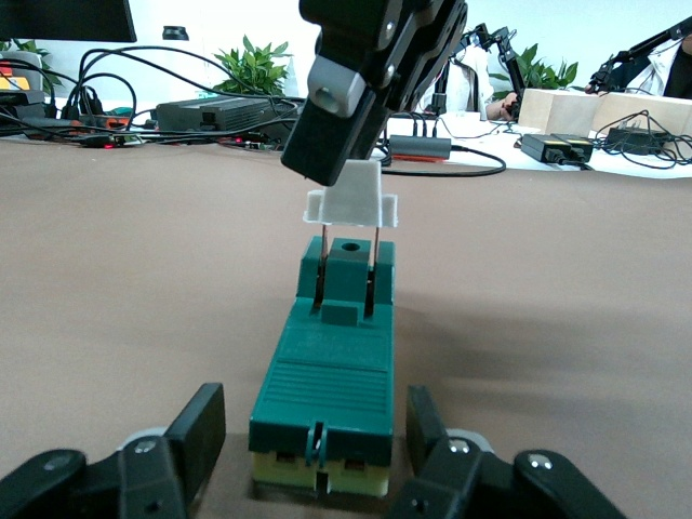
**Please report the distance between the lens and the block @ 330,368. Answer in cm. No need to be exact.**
The depth is 15 centimeters.

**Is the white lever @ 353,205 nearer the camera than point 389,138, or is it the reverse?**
The closer one is the white lever @ 353,205.

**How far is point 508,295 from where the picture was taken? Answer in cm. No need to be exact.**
Its depth is about 26 centimeters.

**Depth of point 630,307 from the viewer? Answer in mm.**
I'd say 250 millimeters.

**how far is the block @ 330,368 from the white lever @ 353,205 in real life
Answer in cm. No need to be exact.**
Close to 7 centimeters.

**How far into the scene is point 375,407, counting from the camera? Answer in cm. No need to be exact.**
Estimated at 13 centimeters.

